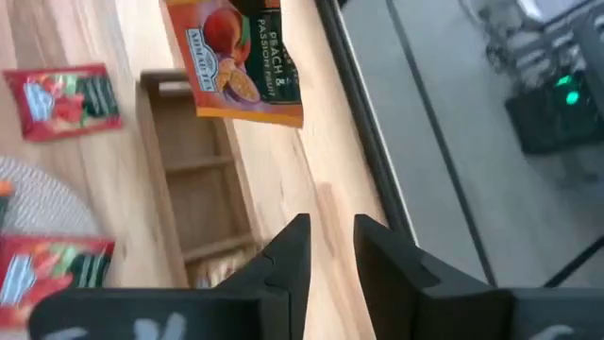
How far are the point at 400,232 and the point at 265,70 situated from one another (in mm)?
338

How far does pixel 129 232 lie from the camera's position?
27.9 centimetres

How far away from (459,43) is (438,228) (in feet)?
4.73

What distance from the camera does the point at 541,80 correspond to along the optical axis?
245.0cm

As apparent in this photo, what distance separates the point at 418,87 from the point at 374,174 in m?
1.69

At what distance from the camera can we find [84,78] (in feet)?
0.95

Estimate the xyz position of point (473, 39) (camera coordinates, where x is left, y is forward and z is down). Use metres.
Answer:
(-1.318, 2.361, -1.022)

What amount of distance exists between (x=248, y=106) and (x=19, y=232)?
0.23m

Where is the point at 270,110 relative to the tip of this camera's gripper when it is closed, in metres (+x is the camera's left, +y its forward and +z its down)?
(0.026, 0.040, -0.048)

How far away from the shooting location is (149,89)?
0.28 meters

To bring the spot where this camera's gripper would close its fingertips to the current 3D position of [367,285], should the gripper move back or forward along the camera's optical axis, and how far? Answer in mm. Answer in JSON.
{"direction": "back", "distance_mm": 20}

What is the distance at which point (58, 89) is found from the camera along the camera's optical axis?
0.903 ft

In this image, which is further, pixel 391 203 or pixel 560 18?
pixel 560 18

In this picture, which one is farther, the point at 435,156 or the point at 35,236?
the point at 435,156

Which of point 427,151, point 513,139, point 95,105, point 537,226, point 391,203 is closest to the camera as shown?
point 95,105

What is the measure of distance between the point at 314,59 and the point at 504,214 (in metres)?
2.05

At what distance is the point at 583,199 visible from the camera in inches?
97.80

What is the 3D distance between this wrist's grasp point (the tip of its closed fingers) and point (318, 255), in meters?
0.27

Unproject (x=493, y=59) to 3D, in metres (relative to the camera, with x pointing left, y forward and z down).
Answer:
(-1.495, 2.399, -0.875)

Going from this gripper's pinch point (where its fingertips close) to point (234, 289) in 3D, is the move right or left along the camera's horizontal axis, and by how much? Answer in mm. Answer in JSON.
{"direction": "left", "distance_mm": 23}

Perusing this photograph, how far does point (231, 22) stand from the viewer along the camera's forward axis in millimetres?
138

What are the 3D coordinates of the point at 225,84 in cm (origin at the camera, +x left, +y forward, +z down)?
(3.9, 15.5, -4.4)

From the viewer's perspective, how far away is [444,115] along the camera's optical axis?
1.96m

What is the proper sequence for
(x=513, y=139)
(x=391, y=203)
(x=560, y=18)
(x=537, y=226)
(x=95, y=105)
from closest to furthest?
(x=95, y=105), (x=391, y=203), (x=537, y=226), (x=513, y=139), (x=560, y=18)

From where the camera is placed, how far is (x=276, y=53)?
136 mm

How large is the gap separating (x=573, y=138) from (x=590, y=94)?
278 millimetres

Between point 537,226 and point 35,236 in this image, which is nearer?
point 35,236
